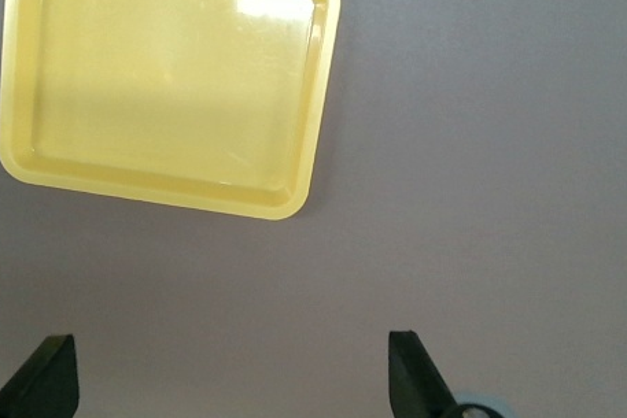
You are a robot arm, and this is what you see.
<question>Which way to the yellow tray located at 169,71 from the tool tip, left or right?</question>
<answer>Left</answer>
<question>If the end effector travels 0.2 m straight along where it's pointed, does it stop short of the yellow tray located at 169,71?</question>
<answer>Yep</answer>
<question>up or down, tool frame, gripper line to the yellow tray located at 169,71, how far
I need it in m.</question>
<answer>Up by 0.094 m</answer>
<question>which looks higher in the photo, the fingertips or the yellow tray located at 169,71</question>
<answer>The yellow tray located at 169,71</answer>
